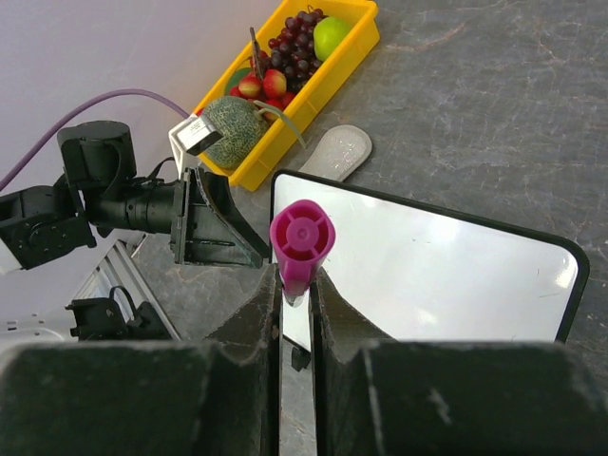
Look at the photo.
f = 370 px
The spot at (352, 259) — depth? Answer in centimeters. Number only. 36.2
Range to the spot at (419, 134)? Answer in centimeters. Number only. 51.0
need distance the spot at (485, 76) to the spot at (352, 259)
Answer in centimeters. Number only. 33.2
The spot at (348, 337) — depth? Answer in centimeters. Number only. 7.9
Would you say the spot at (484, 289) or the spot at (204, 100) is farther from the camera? spot at (204, 100)
